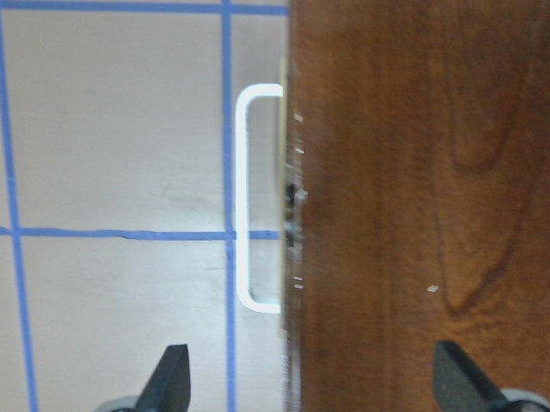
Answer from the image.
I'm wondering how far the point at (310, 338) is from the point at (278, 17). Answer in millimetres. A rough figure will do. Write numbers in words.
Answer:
three hundred twenty-eight millimetres
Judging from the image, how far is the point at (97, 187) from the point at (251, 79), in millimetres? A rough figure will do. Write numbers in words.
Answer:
two hundred nine millimetres
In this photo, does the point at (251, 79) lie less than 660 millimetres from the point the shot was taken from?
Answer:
yep
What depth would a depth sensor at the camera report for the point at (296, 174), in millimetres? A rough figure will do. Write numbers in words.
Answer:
two hundred thirty-six millimetres
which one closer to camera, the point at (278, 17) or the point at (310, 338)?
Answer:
the point at (310, 338)
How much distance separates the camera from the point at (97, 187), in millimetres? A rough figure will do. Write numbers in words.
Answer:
four hundred forty-eight millimetres
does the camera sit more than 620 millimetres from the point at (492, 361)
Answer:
nope
